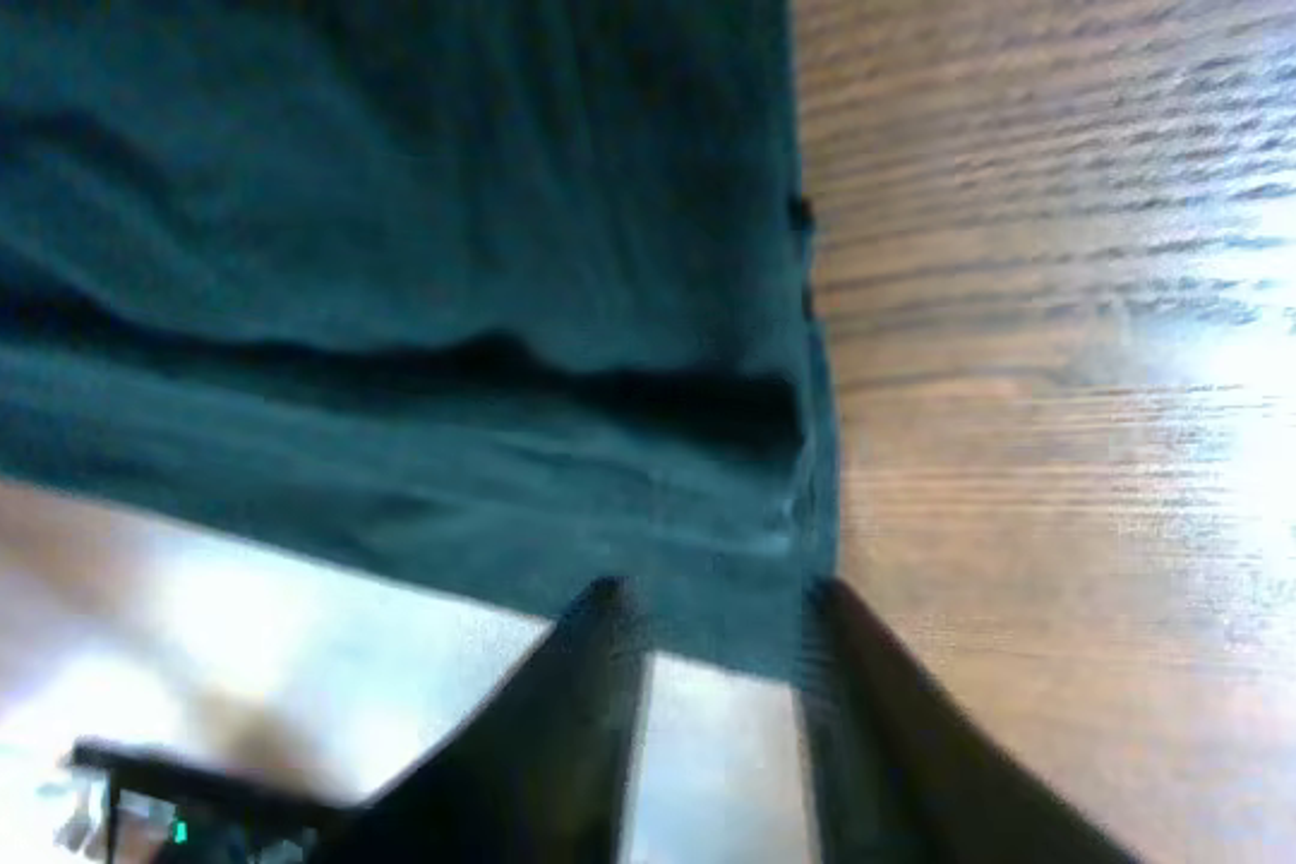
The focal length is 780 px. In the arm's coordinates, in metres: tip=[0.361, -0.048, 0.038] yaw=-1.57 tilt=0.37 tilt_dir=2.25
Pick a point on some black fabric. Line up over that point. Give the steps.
Black fabric: pixel (385, 322)
Spot straight below the gripper: (797, 480)
Error right in the image ≈ -0.077 m
Error up in the image ≈ 0.015 m
Image right, in the arm's axes = (cos(yaw), sin(yaw)) = (cos(-1.57), sin(-1.57)) = (0.001, -1.000)
Image up, in the arm's axes = (-sin(yaw), cos(yaw)) = (1.000, 0.001)
Move = error right × image right + error up × image up = -0.077 × (0.001, -1.000) + 0.015 × (1.000, 0.001) = (0.015, 0.077) m
Goal = tip + move = (0.361, -0.048) + (0.015, 0.077) = (0.376, 0.029) m
Distance to move = √(0.015² + 0.077²) = 0.078 m
Already lined up (within 0.02 m)? 0.078 ≥ 0.02, so no
